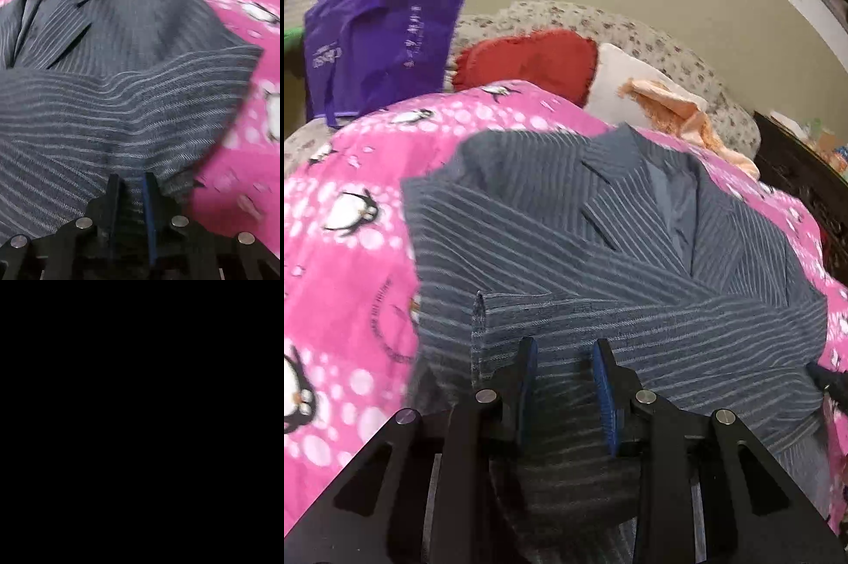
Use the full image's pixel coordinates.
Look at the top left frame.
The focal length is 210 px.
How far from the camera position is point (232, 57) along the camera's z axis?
4.83 inches

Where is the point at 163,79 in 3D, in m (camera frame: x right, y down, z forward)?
(0.015, -0.038, 0.129)

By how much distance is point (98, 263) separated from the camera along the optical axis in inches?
2.61

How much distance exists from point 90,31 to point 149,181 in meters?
0.162

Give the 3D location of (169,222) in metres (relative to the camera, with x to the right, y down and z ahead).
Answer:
(0.012, 0.033, 0.080)

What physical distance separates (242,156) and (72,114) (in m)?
0.118

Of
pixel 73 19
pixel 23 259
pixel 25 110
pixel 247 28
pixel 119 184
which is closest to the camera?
pixel 23 259

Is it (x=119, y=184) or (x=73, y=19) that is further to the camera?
(x=73, y=19)

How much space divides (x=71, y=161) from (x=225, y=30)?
152 millimetres

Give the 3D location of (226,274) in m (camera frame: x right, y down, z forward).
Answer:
(0.034, 0.053, 0.066)

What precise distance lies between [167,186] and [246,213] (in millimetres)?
56

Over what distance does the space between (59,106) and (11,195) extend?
0.220 ft

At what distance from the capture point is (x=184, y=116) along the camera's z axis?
12.4 cm

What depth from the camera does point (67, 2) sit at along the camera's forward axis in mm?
201

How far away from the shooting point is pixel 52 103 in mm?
135

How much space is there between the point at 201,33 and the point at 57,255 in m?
0.167

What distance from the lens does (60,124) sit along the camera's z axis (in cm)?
12.9

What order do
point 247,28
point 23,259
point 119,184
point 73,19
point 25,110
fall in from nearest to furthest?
point 23,259 < point 119,184 < point 25,110 < point 247,28 < point 73,19

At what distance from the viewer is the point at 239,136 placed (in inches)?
5.53

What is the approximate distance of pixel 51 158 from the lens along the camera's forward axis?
123mm

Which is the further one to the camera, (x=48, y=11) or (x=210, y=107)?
(x=48, y=11)

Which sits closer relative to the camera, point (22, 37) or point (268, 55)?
point (268, 55)

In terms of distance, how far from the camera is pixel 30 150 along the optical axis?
12.4cm
